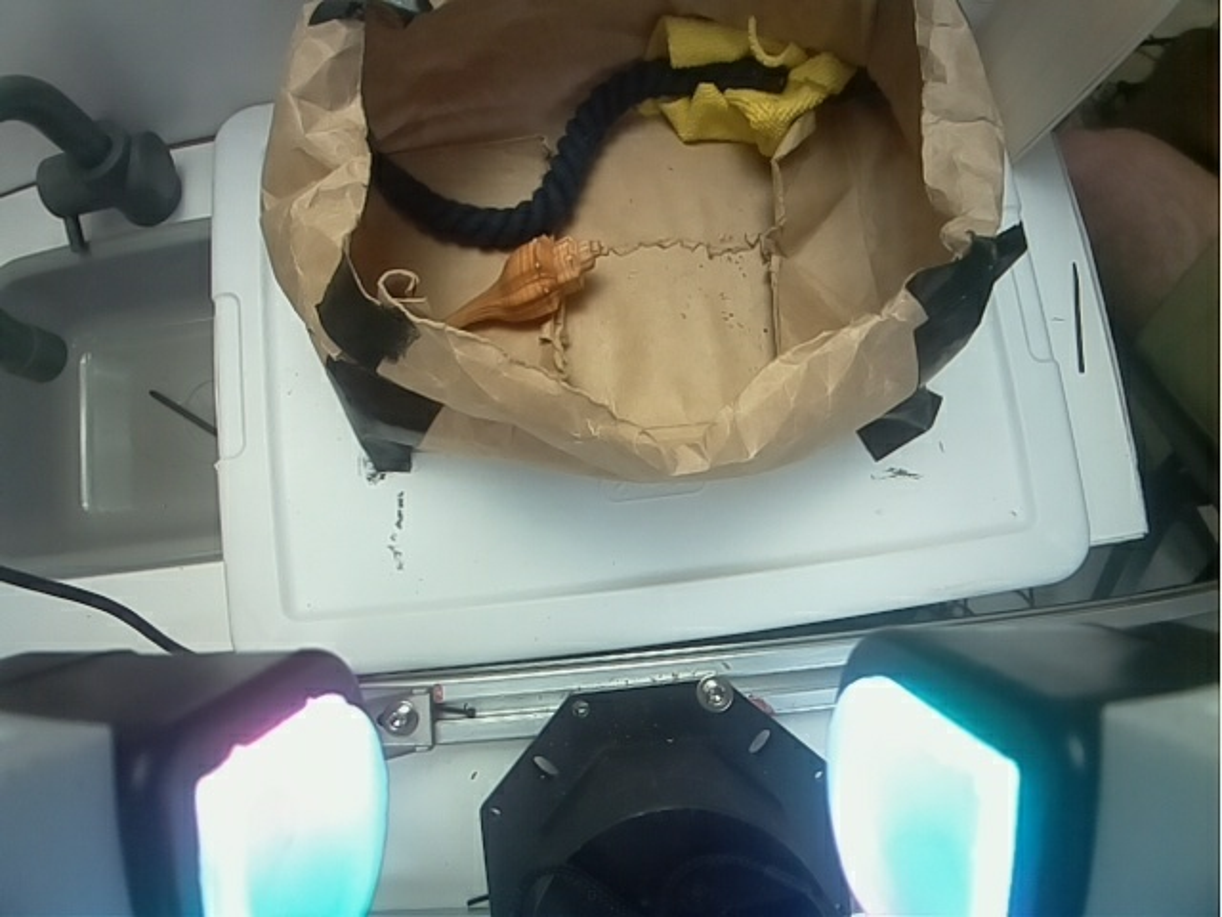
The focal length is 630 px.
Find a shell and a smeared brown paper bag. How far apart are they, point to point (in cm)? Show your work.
Shell: at (548, 268), depth ≈ 28.5 cm
Smeared brown paper bag: at (736, 335), depth ≈ 30.3 cm
Gap across the image ≈ 9.3 cm
Depth gap = 30.3 - 28.5 = 1.8 cm
Total distance = √(gap across the image² + depth gap²) = √(9.3² + 1.8²) = 9.5 cm
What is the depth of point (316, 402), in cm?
29.8
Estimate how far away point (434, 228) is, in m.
0.30
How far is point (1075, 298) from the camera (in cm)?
30.4
